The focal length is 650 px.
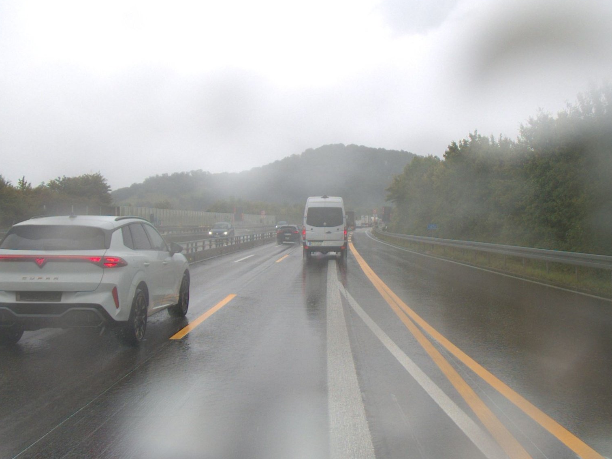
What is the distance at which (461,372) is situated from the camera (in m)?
6.59

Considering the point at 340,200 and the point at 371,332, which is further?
the point at 340,200

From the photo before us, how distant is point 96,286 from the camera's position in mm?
7124

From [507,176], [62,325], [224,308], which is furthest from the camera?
[507,176]

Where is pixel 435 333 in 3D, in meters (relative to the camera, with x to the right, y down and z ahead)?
(1.81, 1.39, 9.11)

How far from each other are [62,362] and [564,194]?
23493 mm

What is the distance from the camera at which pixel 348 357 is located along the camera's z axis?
7277 millimetres

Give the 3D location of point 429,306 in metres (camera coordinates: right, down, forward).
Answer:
(6.94, 4.12, 36.44)

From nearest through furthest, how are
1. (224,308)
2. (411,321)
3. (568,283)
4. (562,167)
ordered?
1. (411,321)
2. (224,308)
3. (568,283)
4. (562,167)

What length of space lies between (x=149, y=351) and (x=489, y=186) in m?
32.3

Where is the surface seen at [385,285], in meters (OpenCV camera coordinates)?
(1.97, 1.31, 16.16)

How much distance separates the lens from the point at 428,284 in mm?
36712

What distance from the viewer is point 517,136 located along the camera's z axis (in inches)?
1343

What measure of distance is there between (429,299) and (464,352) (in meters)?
29.5

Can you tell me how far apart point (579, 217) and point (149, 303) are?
2106cm

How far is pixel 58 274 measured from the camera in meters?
7.04

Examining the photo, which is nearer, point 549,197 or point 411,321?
point 411,321

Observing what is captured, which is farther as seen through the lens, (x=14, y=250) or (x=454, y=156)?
(x=454, y=156)

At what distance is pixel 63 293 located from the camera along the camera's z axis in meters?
6.98

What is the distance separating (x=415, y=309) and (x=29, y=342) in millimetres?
6768

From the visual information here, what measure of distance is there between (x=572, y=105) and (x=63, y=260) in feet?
84.1

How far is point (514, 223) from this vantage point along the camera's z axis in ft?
107

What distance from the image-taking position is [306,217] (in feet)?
91.9
